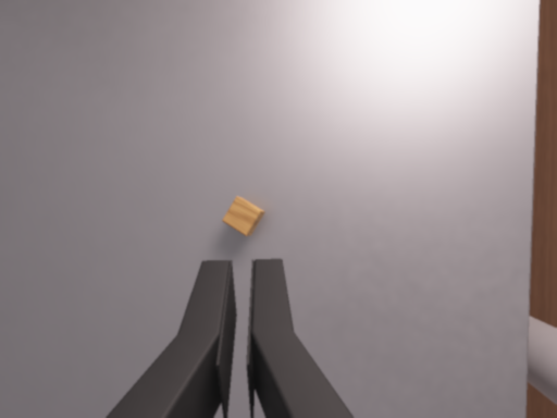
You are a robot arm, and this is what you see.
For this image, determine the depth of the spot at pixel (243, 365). Roughly 40.8cm from the viewpoint.
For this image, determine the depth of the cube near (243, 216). Roughly 38.7cm from the viewpoint.
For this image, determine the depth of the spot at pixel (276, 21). Roughly 41.8cm from the viewpoint.
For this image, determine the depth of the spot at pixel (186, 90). Roughly 42.7cm from the viewpoint.
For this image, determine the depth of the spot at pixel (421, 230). Roughly 39.2cm from the viewpoint.
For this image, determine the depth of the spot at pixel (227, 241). Roughly 41.5cm from the viewpoint.
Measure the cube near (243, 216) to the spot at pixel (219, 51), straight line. Roughly 17.4cm.
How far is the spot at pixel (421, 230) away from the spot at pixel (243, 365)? That's roughly 21.7cm.
